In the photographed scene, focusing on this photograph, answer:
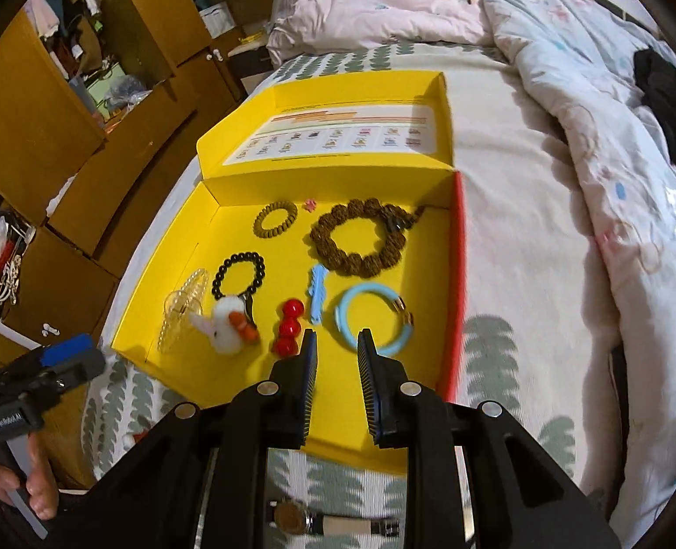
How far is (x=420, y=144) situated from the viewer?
26.7 cm

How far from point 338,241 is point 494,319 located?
169 millimetres

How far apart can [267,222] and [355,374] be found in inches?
8.23

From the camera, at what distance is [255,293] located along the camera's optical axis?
26.7 centimetres

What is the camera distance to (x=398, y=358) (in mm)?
202

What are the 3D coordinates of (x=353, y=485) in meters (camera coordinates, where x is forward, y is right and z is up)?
(0.163, 0.013, -0.163)

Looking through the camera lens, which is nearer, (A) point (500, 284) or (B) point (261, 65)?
(A) point (500, 284)

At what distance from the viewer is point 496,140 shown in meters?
0.29

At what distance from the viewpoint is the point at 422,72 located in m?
0.35

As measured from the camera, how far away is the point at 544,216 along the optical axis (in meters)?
0.23

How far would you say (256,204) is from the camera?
347 mm

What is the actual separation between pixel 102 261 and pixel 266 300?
90.8 cm

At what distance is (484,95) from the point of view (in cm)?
36.4

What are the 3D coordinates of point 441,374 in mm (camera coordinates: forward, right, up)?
(184, 78, -75)

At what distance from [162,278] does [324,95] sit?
0.41 meters

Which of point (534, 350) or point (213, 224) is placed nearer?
point (534, 350)

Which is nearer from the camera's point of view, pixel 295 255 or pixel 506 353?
pixel 506 353
